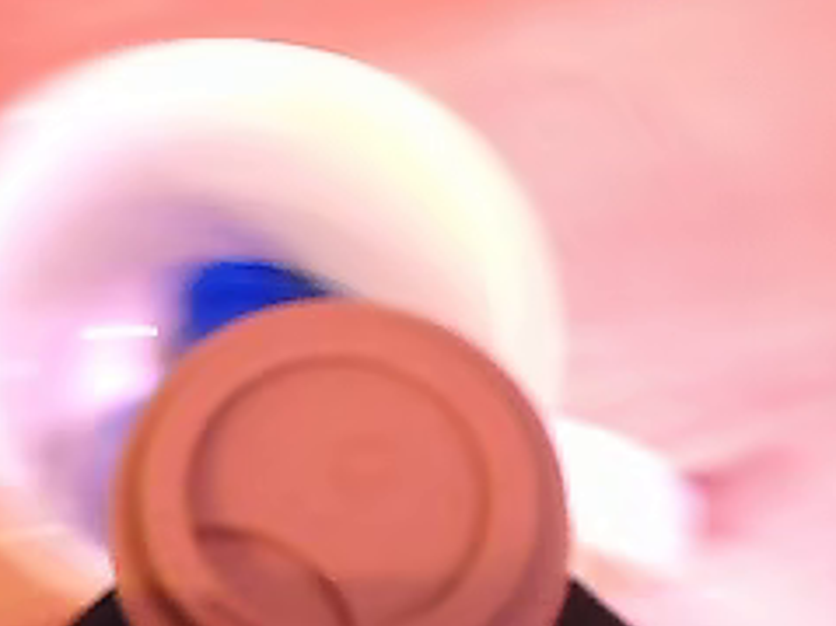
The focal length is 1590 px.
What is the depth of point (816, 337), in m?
0.302
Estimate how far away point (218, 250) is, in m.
0.288
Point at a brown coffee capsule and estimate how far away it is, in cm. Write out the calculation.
Location: (344, 540)
Edges: (113, 528), (568, 528)
Apparent size = 568 - 113 = 455 px
Physical size ≈ 2.7 cm
Distance from the camera = focal length × physical size / apparent size = 1590 × 2.7 / 455 = 9.4 cm
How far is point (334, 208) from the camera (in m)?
0.266
